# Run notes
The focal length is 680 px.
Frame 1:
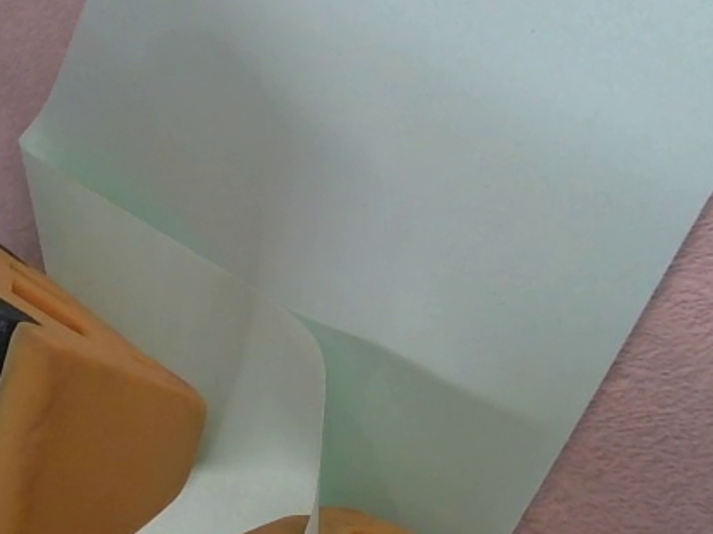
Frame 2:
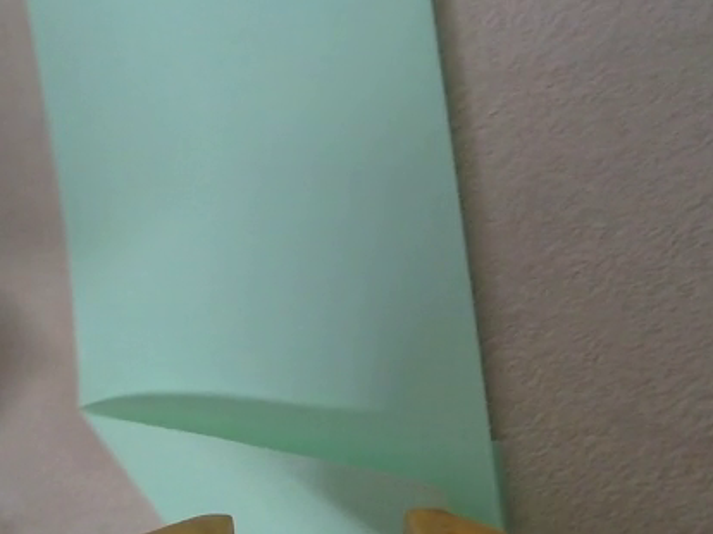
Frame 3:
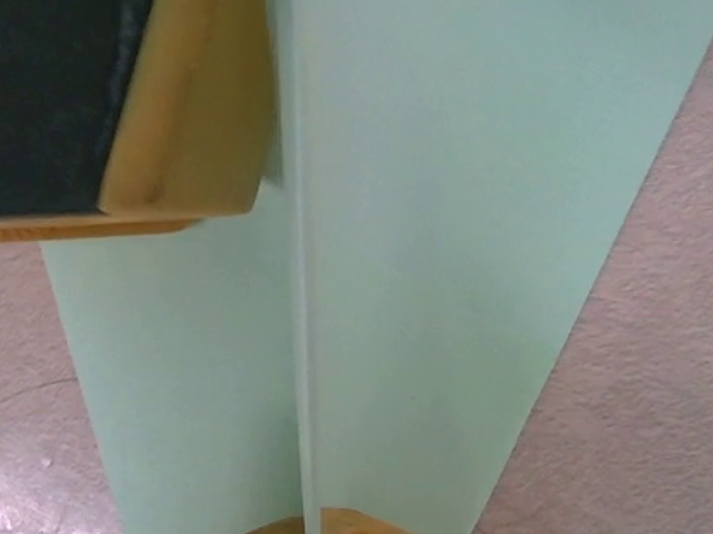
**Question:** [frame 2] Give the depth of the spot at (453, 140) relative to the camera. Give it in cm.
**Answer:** 9.9 cm

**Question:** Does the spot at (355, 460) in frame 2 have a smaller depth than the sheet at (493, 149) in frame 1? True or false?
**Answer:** False

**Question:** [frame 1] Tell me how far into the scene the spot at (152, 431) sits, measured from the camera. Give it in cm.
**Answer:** 8.0 cm

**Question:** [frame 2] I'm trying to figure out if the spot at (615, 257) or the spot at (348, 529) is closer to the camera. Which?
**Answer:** The spot at (615, 257)

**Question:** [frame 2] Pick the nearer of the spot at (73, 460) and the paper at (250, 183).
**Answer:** The paper at (250, 183)

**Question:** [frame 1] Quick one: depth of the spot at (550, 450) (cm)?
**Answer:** 8.4 cm

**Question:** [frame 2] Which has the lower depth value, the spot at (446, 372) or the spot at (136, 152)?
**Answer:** The spot at (446, 372)

